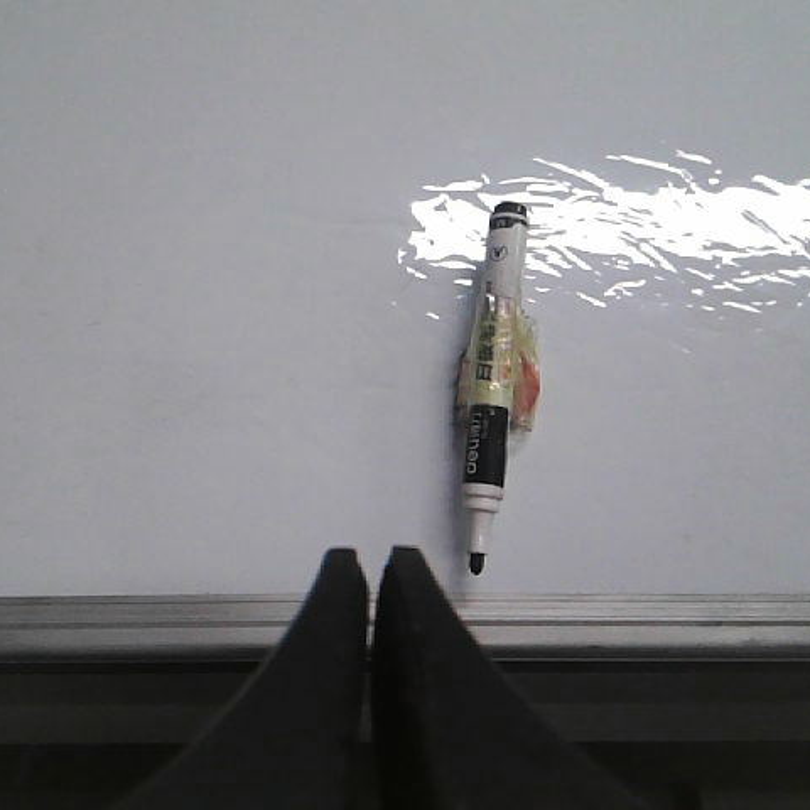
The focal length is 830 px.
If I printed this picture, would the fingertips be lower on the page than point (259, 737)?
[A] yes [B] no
B
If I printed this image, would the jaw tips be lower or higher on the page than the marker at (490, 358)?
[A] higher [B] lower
B
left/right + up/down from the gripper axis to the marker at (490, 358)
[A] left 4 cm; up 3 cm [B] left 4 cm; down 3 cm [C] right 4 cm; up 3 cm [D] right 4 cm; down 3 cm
D
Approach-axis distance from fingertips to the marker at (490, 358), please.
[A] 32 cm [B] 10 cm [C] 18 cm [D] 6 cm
C
